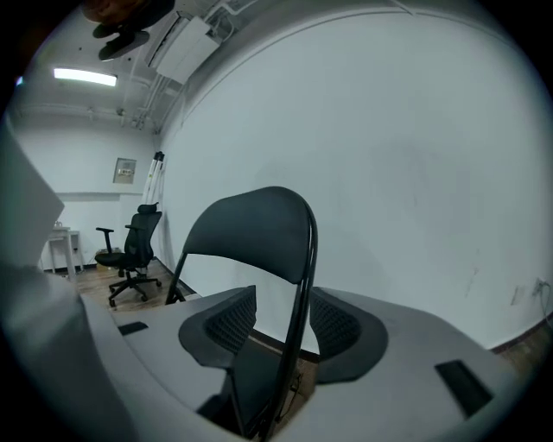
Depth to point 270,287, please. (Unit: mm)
535 mm
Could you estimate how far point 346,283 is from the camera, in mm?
374 mm
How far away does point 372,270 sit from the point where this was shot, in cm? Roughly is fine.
33 cm
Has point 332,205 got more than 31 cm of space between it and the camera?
yes
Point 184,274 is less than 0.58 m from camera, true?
no
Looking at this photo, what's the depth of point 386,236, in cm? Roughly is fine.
31 cm
